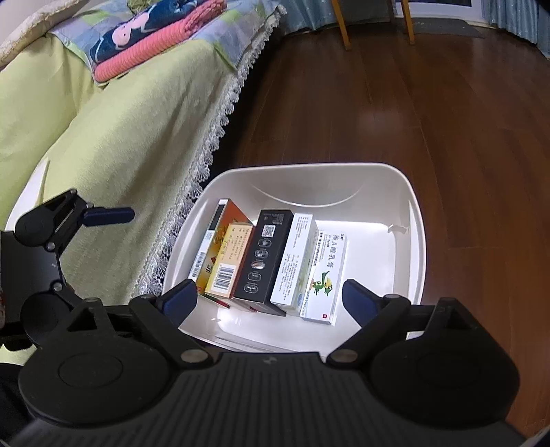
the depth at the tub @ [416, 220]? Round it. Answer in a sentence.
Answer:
It's 24 cm away.
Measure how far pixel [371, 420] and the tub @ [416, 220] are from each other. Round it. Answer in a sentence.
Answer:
That's roughly 25 cm.
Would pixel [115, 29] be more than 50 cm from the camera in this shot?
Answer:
yep
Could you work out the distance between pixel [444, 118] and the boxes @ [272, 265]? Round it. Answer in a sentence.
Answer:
It's about 77 cm.
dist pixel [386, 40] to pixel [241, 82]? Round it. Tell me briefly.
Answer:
About 93 cm.
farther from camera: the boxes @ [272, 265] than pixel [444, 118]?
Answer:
nope
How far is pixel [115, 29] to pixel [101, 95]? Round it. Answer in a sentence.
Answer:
They're about 33 cm apart.
